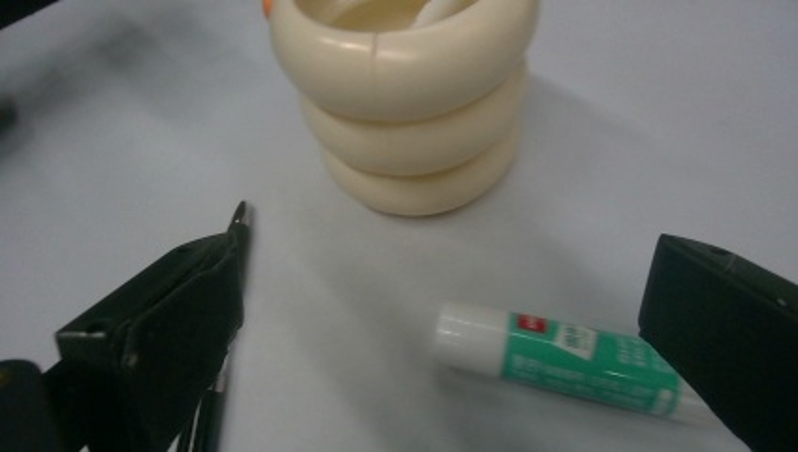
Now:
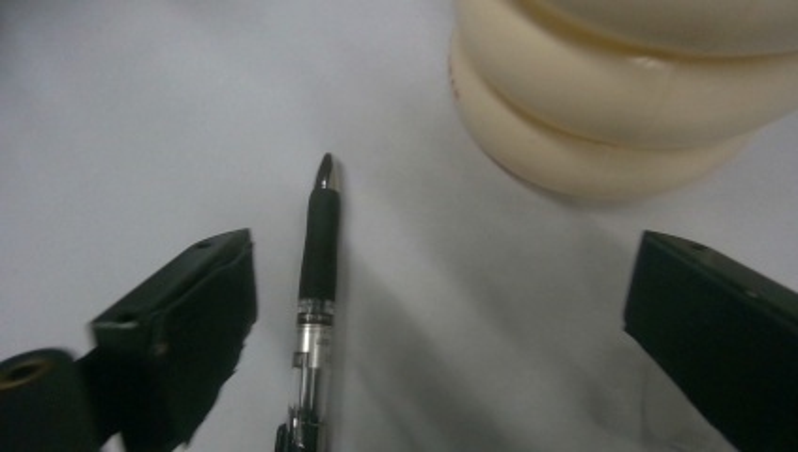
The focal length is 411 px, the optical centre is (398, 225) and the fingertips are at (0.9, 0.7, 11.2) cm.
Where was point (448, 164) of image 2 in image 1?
[325, 204]
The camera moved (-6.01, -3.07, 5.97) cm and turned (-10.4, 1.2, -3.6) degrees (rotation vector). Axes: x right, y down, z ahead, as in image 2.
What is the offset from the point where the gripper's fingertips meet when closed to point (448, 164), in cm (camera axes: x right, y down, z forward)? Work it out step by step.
In image 1: (325, 204)
Lens distortion: small
Without the rotation = (325, 204) rotated by (10.4, -1.2, 3.6) degrees = (318, 122)
Disparity in x = 318 − 448 = -130 px
Pixels from centre = 318 − 398 = -80 px
Depth = (focal length × move right − pixels from centre × move ahead) ÷ disparity = (411 × (-6.01) − (-80) × 5.97) ÷ (-130) = (-2470.11 − (-477.6)) ÷ (-130) = -1992.51 ÷ (-130) = 15.3 cm
Right of the camera = (x − centre x) × depth ÷ focal length = (448 − 398) × 15.3 ÷ 411 = 1.9 cm
Down from the camera = (y − centre y) × depth ÷ focal length = (164 − 225) × 15.3 ÷ 411 = -2.3 cm
From the fingertips = (right, down, depth) − fingertips = (1.9, -2.3, 15.3) − (0.9, 0.7, 11.2) = (1.0, -3.0, 4.1) cm
If I closed now, would that point be between the fingertips? no
